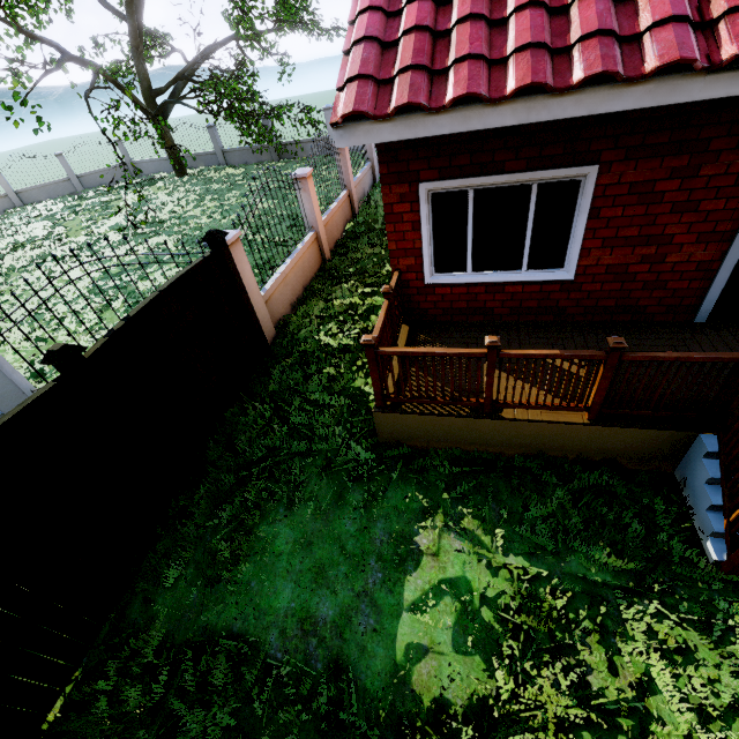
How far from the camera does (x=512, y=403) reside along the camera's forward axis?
4.23m

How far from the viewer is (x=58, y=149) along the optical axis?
196 feet

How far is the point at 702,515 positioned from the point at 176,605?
5.62m

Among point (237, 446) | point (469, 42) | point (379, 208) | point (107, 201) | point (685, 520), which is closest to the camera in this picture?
point (469, 42)

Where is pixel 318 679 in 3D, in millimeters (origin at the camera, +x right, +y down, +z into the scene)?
(-476, 2870, 3420)

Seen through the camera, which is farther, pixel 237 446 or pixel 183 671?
pixel 237 446

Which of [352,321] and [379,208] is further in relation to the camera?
[379,208]

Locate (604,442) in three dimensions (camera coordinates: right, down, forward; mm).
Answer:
(2678, 836, 4211)

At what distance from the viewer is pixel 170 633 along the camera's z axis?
390 cm

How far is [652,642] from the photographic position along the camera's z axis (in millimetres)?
3234

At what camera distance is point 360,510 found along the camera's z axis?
443cm

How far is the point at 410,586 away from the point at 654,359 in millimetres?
3241

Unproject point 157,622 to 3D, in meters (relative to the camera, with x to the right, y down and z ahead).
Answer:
(-2.28, 2.73, 3.98)

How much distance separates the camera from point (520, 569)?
381cm

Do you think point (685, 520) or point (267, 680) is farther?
point (685, 520)

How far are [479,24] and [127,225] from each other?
1594 centimetres

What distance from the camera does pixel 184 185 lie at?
20.3 m

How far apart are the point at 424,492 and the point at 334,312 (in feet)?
14.5

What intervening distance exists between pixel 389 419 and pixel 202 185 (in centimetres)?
2049

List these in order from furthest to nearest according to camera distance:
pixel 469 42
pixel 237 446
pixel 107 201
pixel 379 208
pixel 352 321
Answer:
pixel 107 201 > pixel 379 208 > pixel 352 321 > pixel 237 446 > pixel 469 42

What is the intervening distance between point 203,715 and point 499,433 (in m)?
4.10

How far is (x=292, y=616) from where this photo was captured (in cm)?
378

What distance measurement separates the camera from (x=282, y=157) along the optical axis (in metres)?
21.8
